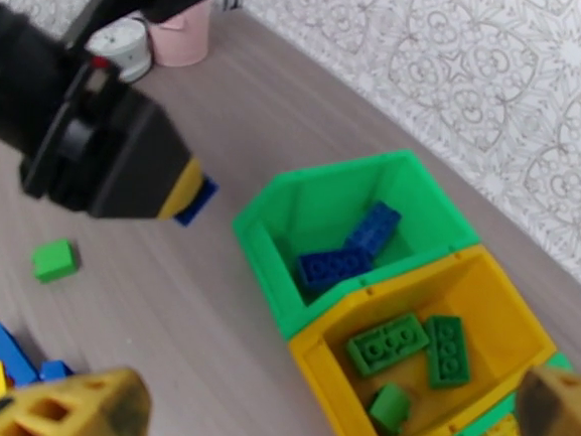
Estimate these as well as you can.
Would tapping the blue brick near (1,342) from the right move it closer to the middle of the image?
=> No.
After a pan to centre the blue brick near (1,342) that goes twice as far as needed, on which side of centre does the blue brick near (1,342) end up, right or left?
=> Right.
